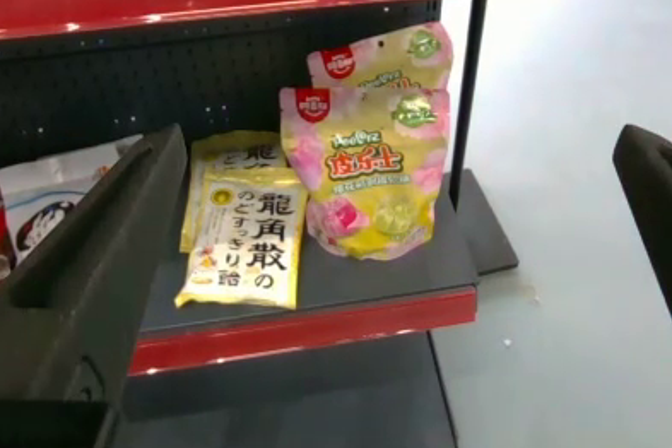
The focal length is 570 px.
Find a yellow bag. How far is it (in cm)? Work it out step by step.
Position in the image: (241, 241)
Edges: (199, 234), (299, 245)
Apparent size = sqrt((299 - 199)^2 + (245 - 234)^2) = 101 px
Actual size: about 11.8 cm
Distance = focal length * actual size / apparent size = 570 * 11.8 / 101 = 66.6 cm
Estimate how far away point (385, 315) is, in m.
0.63
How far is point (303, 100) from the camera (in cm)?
57.2
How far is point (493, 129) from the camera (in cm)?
151.0
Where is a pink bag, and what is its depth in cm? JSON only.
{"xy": [365, 173], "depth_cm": 59.5}
